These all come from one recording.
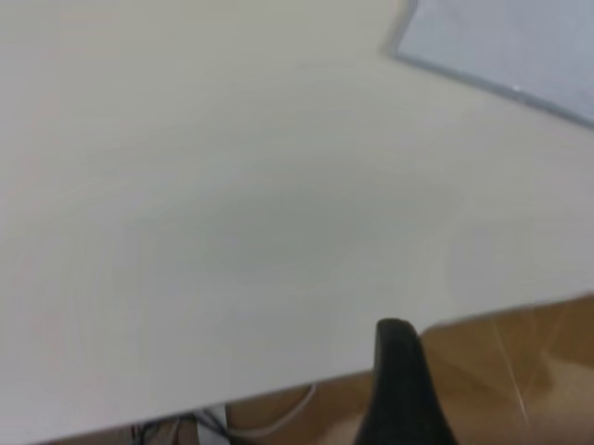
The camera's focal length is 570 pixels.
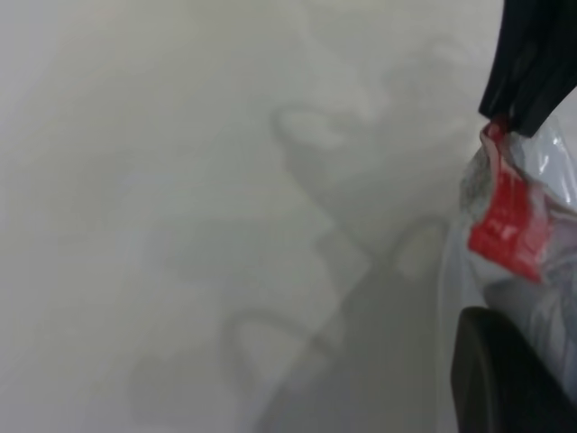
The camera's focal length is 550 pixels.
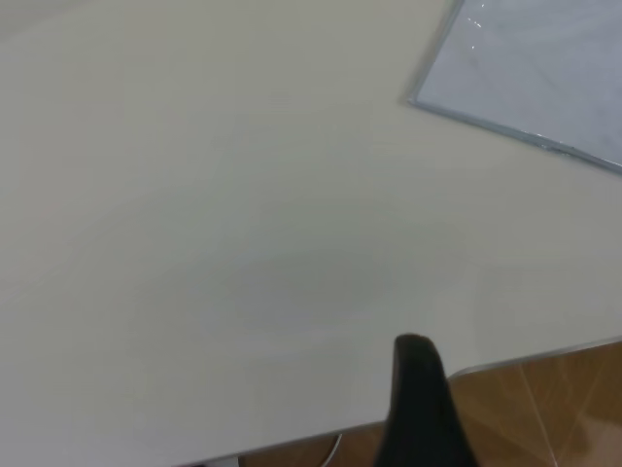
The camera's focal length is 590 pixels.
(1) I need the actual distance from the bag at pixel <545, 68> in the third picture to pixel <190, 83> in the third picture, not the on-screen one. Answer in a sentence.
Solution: The 3D distance between the bag at pixel <545, 68> in the third picture and pixel <190, 83> in the third picture comes to 0.326 metres.
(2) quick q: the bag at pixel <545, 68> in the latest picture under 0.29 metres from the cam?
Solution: no
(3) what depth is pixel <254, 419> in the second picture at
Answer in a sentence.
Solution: Pixel <254, 419> in the second picture is at a depth of 0.212 metres.
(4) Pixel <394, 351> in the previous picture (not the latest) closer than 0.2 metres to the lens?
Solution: no
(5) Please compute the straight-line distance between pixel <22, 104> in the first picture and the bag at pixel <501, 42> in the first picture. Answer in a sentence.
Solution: Between pixel <22, 104> in the first picture and the bag at pixel <501, 42> in the first picture, the distance is 0.433 metres.
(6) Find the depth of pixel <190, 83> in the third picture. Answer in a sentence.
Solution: Looking through the camera, pixel <190, 83> in the third picture is about 0.556 metres away.
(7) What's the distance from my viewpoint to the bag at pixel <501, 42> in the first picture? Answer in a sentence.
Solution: The bag at pixel <501, 42> in the first picture sits 0.521 metres from the camera.
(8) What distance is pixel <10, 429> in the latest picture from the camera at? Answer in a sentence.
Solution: From where the picture was taken, pixel <10, 429> in the latest picture is about 0.424 metres away.
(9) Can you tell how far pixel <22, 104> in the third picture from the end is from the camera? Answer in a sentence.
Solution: The distance from the camera to pixel <22, 104> in the third picture from the end is 0.510 metres.
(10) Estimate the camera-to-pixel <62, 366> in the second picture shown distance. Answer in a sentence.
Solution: Pixel <62, 366> in the second picture shown lies at roughly 0.207 metres from the camera.
